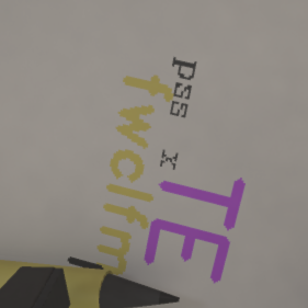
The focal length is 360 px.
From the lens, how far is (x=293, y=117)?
9.2 centimetres

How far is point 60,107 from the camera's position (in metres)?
0.109

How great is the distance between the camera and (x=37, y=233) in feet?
0.398

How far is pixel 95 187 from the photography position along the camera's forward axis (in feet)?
0.368

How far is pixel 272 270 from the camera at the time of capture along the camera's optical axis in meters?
0.103

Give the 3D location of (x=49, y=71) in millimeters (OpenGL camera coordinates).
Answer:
(-30, 24, -108)

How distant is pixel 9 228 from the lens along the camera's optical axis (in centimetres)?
12.4

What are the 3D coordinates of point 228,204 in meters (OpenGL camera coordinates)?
(0.022, -0.015, -0.102)

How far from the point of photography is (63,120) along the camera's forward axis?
11.0cm

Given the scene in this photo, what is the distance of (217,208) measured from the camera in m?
0.103

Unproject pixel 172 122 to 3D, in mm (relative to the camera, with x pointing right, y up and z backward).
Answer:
(6, 9, -101)

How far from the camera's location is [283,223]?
9.9 centimetres
